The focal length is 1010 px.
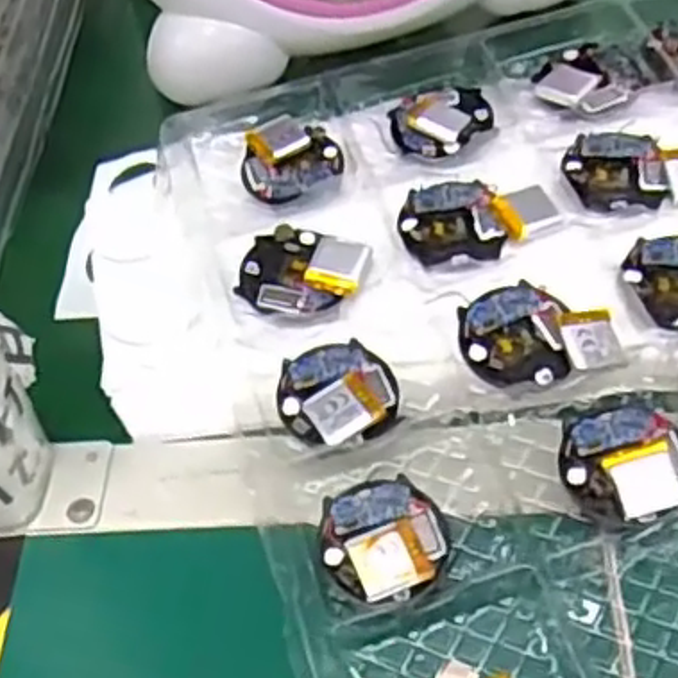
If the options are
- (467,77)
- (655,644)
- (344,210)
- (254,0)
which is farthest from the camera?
(254,0)

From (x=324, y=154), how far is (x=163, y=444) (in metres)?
0.139

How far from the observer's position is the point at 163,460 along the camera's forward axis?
39.2 cm

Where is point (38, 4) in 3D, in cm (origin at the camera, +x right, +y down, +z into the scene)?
(-16.0, -17.8, 53.7)

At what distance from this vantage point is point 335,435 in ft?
1.150

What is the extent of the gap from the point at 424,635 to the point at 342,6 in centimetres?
34.0

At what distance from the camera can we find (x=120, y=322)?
400 mm

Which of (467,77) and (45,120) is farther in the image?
(45,120)

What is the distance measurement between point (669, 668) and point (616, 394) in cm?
9.2

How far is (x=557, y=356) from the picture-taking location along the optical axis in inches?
14.55

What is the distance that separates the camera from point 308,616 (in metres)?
0.311

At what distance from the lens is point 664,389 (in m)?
0.355

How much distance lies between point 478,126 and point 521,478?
16.3 cm

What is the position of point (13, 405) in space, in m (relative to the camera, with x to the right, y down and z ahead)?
(-0.116, 0.024, 0.357)

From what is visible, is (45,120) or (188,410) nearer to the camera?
(188,410)

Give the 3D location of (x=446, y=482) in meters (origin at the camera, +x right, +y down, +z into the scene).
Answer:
(0.037, 0.049, 0.347)

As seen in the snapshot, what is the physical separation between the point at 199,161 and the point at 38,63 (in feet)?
0.481

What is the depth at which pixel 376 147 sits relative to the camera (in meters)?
0.434

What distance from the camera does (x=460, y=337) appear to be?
372 millimetres

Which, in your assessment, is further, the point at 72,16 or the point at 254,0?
the point at 72,16

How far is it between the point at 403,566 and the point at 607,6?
0.287 metres

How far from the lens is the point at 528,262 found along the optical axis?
0.392 meters

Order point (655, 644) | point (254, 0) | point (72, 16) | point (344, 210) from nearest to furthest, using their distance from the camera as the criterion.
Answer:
1. point (655, 644)
2. point (344, 210)
3. point (254, 0)
4. point (72, 16)
